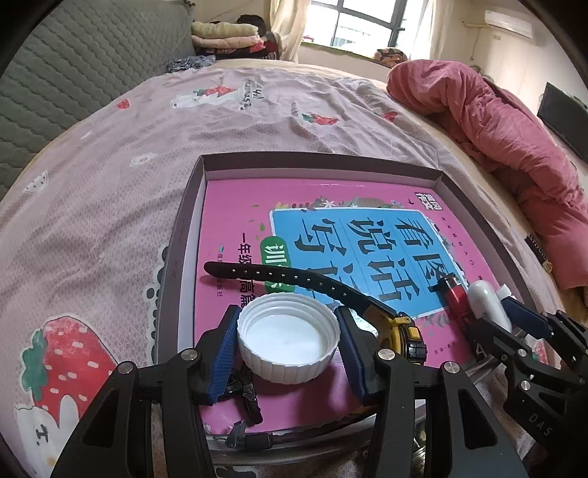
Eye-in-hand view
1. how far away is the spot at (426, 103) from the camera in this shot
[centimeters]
~62.7 centimeters
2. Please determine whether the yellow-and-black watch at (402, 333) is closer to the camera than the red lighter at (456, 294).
Yep
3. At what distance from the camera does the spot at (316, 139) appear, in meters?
~0.302 meters
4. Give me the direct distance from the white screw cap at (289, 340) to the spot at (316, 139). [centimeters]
~28.7 centimeters
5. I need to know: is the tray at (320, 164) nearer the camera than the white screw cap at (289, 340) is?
Nope
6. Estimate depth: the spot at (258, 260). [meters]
~0.157 meters
